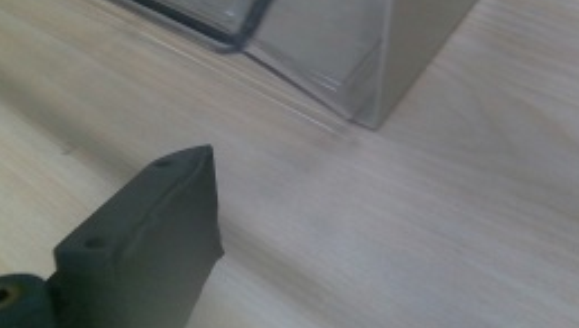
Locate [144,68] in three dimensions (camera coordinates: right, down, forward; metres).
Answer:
(-0.063, -0.043, 0.226)

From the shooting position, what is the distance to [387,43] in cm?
16.2

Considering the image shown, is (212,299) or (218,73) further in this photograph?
(218,73)

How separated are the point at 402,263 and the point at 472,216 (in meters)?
0.03

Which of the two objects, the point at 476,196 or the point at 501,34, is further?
the point at 501,34

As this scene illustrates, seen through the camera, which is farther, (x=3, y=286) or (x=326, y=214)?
(x=326, y=214)

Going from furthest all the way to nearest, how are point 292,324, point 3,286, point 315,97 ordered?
point 315,97 → point 292,324 → point 3,286

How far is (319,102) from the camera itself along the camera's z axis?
0.20 m

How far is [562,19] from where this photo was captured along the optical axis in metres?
0.20

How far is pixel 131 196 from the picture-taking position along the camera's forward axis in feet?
0.26

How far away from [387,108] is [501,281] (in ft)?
0.25

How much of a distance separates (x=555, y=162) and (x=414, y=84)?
0.06 metres

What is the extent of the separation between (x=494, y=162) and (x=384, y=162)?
1.59 inches

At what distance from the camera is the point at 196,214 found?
9.0 cm

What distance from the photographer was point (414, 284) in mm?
152

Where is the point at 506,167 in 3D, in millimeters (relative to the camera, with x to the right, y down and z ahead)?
(78, 1, 168)

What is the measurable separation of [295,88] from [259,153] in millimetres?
34

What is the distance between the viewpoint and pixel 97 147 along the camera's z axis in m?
0.21

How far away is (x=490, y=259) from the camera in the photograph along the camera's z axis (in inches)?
5.96

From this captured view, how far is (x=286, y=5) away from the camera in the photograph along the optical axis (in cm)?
23.3

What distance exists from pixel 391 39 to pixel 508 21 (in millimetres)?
81

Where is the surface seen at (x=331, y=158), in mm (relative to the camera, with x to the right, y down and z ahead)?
(16, -2, 183)

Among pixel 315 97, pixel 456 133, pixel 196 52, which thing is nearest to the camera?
pixel 456 133
